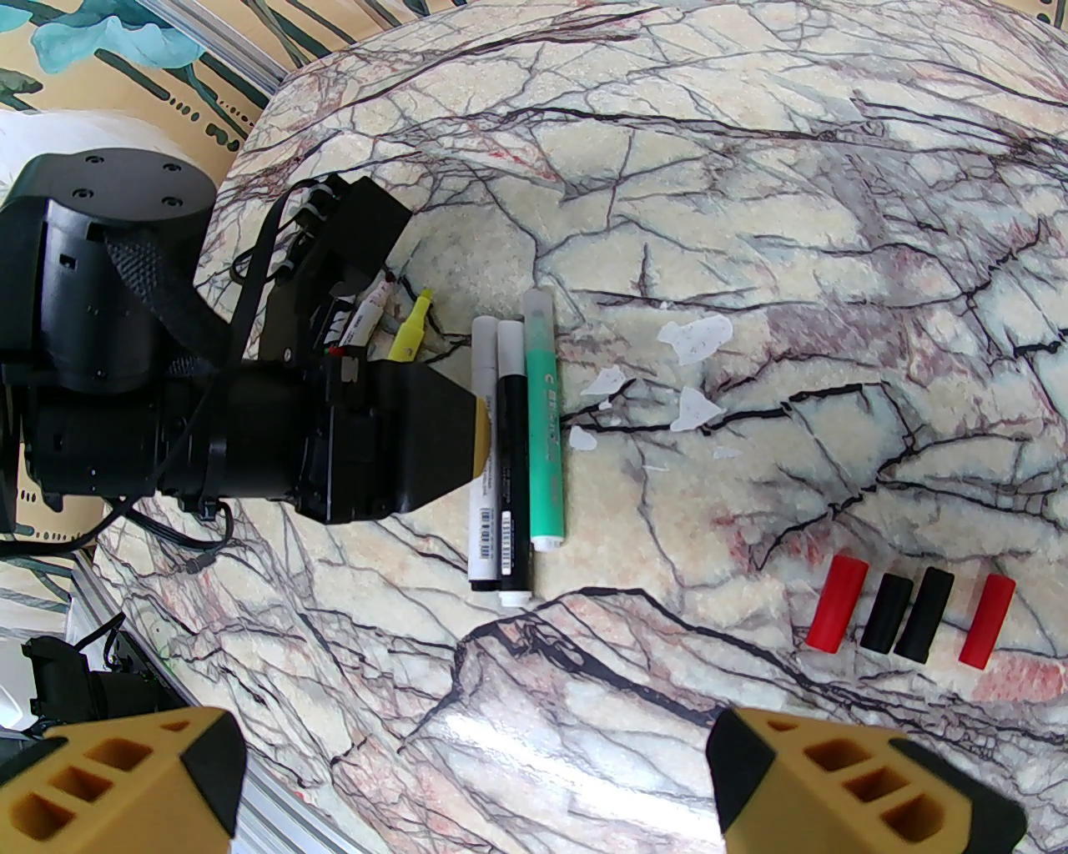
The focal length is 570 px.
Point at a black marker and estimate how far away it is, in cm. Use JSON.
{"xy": [513, 440], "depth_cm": 27.0}
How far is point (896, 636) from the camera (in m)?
0.165
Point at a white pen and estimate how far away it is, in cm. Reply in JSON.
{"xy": [484, 559], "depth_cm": 26.0}
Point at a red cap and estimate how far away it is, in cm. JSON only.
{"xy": [847, 574], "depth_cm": 17.5}
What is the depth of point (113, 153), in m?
0.125
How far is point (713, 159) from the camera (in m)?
0.265
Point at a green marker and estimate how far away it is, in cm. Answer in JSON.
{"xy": [539, 336], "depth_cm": 27.9}
